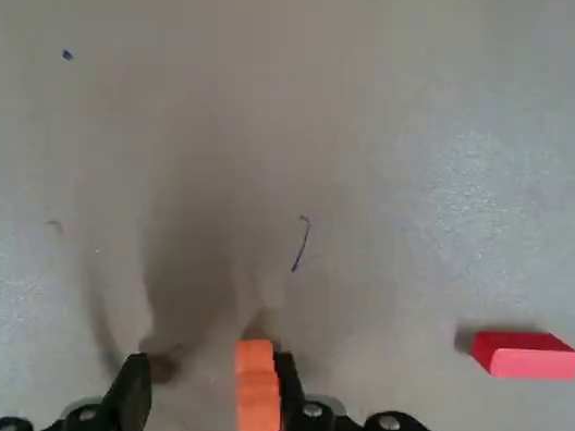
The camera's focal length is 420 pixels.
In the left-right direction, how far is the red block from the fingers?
4.2 inches to the right, more or less.
